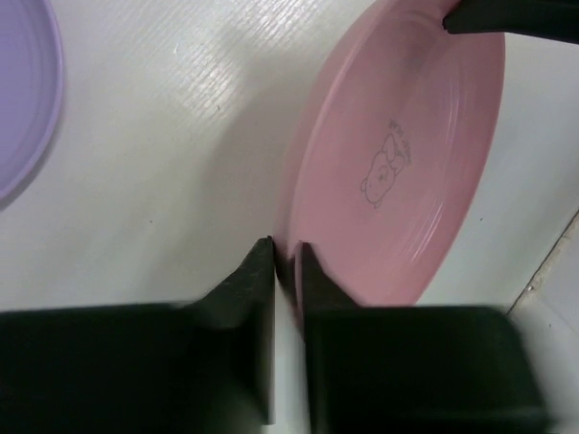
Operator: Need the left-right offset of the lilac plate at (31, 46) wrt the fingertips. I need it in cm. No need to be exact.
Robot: About 15 cm left, I think.
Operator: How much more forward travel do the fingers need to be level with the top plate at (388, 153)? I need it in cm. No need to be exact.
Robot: Approximately 7 cm.
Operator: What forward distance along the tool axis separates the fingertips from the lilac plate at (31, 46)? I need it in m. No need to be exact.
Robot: Something like 0.12 m.
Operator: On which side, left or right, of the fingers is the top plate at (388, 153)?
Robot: Right, as far as I can tell.
